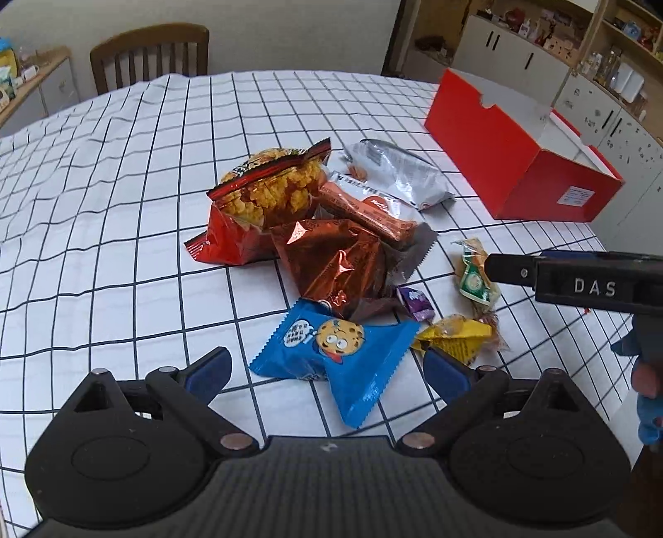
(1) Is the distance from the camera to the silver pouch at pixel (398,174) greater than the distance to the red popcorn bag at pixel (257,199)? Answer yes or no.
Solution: Yes
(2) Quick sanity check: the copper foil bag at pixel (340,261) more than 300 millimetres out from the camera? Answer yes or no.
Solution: No
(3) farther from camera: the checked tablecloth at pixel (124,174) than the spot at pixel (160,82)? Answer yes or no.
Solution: No
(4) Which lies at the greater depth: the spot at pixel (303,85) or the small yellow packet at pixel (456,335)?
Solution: The spot at pixel (303,85)
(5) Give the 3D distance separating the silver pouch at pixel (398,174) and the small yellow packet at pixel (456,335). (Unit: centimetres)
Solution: 19.0 centimetres
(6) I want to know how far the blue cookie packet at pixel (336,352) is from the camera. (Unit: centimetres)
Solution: 16.0 centimetres
